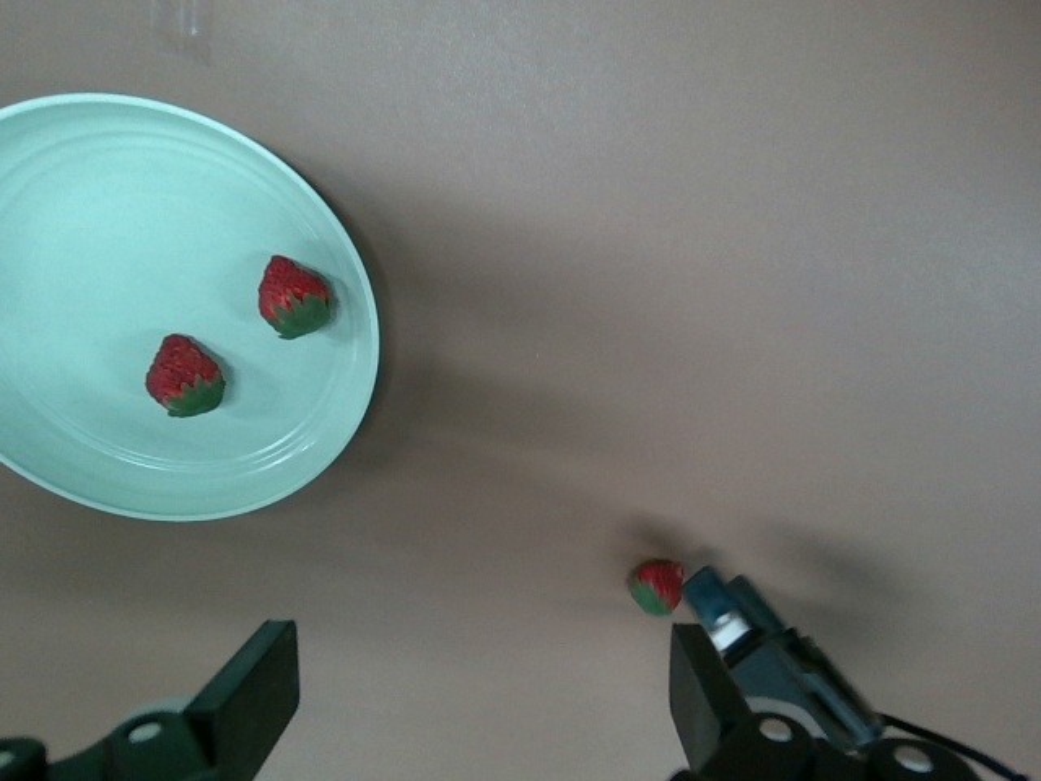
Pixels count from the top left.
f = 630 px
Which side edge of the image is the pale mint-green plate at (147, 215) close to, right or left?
left

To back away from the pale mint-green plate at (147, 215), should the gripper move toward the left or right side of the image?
right

